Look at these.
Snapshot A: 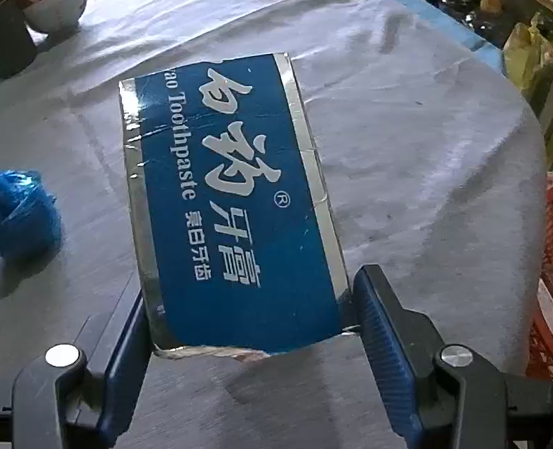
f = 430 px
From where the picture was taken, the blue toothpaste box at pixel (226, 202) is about 4.4 inches away.
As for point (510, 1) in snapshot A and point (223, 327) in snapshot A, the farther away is point (510, 1) in snapshot A.
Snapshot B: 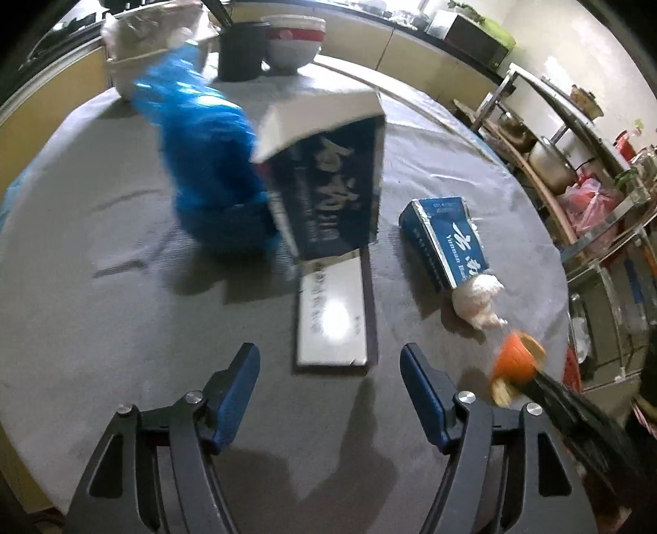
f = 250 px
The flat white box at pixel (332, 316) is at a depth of 5.6 inches.
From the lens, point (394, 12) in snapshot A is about 17.4 inches away.
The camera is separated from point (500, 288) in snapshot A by 10.2 inches.
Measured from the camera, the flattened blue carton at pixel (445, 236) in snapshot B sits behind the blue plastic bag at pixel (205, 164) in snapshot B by 3.0 inches.
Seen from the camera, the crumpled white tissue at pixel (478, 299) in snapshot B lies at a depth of 6.2 inches.
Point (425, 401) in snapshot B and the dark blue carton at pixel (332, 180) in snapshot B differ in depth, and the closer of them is point (425, 401) in snapshot B.
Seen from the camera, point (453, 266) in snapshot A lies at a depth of 10.8 inches.
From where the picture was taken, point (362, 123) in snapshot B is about 3.3 inches away.
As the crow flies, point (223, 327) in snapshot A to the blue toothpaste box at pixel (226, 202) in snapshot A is 1.3 inches.
